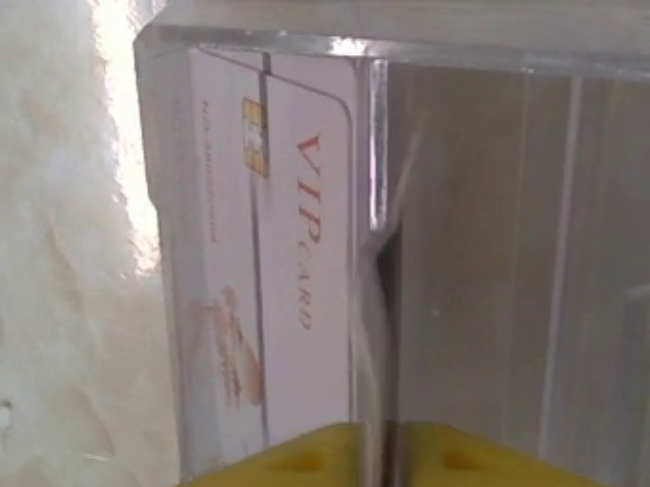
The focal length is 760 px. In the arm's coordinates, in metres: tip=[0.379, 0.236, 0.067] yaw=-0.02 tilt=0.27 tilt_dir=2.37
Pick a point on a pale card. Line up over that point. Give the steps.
Pale card: pixel (294, 263)
Where the gripper would land: (435, 295)
Error right in the picture ≈ -0.025 m
Error up in the picture ≈ 0.007 m
Picture right, in the arm's axes = (cos(yaw), sin(yaw)) = (cos(-0.02), sin(-0.02)) = (1.000, -0.020)
Picture up, in the arm's axes = (-sin(yaw), cos(yaw)) = (0.020, 1.000)
Move = error right * picture right + error up * picture up = -0.025 * (1.000, -0.020) + 0.007 * (0.020, 1.000) = (-0.025, 0.007) m
Goal = tip + move = (0.379, 0.236) + (-0.025, 0.007) = (0.354, 0.243) m
Length of the move = sqrt((-0.025)^2 + 0.007^2) = 0.026 m
Lined up before moving (within 0.02 m)? 0.026 >= 0.02, so no
